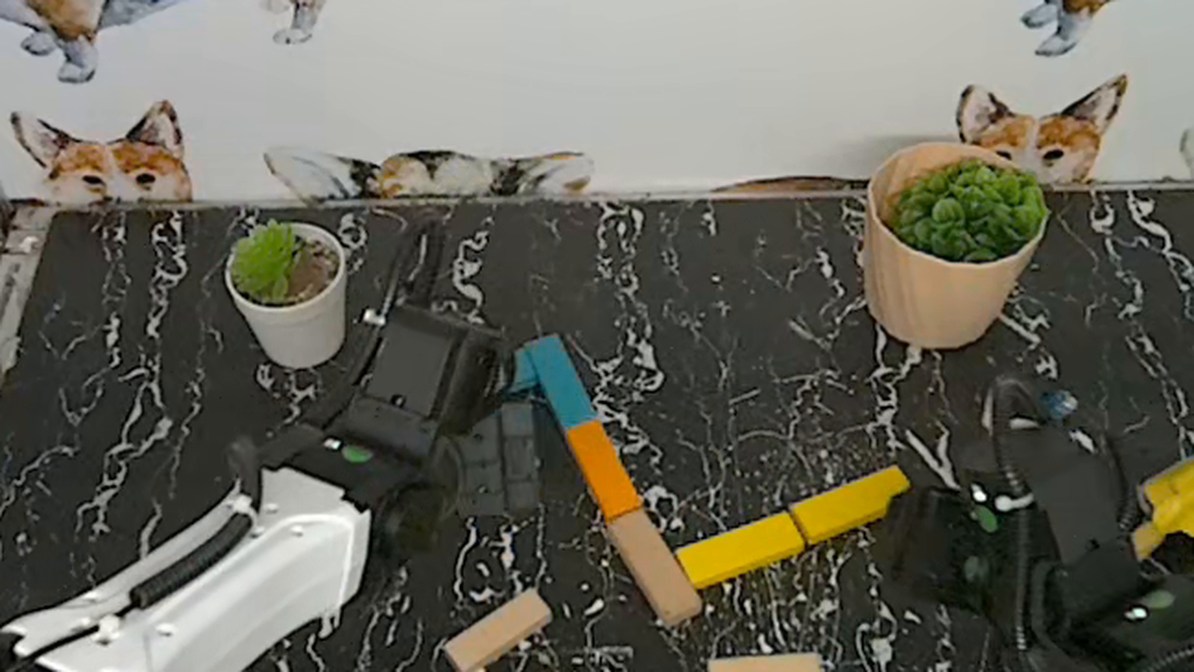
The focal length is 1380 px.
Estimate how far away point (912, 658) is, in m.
0.961
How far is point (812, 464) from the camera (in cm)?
106.5
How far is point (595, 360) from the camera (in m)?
1.126
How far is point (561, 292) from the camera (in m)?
1.179
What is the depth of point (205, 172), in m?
1.259
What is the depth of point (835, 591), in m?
0.990
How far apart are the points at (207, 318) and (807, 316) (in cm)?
50.6
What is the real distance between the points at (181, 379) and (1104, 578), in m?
0.738
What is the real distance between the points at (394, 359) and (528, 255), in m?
0.486
